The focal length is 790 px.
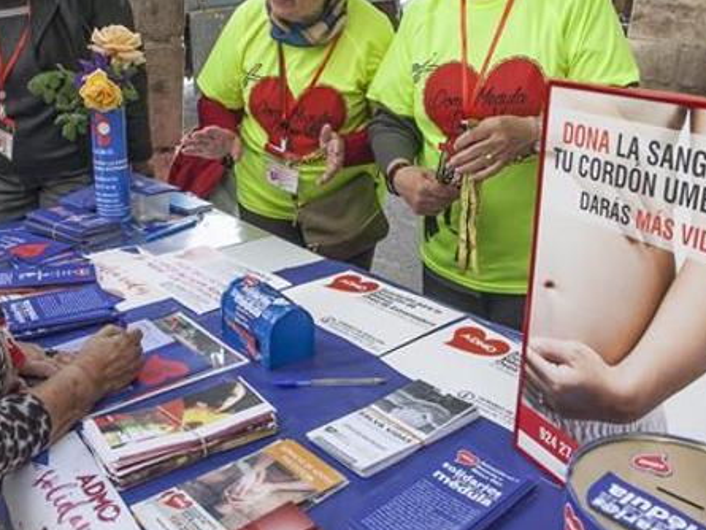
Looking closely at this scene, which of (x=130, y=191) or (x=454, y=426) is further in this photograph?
(x=130, y=191)

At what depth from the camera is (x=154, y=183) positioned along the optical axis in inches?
97.0

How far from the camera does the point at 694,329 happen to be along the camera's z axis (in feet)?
2.91

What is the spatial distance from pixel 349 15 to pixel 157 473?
1.59 meters

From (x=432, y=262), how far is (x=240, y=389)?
2.94ft

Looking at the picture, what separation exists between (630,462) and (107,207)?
66.1 inches

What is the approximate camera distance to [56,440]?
1195 millimetres

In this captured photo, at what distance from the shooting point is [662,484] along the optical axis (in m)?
0.70

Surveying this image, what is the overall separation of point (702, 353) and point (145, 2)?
3.37 meters

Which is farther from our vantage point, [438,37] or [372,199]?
[372,199]

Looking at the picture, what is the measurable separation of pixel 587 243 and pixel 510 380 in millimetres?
509

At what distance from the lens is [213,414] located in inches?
48.4

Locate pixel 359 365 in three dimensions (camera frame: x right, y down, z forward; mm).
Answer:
(9, 186, 1464)

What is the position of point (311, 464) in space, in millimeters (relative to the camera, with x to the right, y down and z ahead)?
(-62, 292, 1157)

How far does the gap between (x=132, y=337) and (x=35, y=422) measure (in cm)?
27

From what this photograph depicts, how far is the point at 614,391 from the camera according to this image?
3.25 feet

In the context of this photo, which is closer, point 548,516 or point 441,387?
point 548,516

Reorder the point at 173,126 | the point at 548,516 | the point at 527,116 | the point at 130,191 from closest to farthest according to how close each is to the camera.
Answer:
the point at 548,516 < the point at 527,116 < the point at 130,191 < the point at 173,126

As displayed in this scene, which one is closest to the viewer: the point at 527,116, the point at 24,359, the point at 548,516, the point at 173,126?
the point at 548,516

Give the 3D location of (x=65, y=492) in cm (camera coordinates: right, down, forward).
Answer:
(-41, 32, 109)

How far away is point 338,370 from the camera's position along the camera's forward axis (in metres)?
1.44

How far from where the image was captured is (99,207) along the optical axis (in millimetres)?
2109

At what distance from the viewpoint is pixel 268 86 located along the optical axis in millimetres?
2272
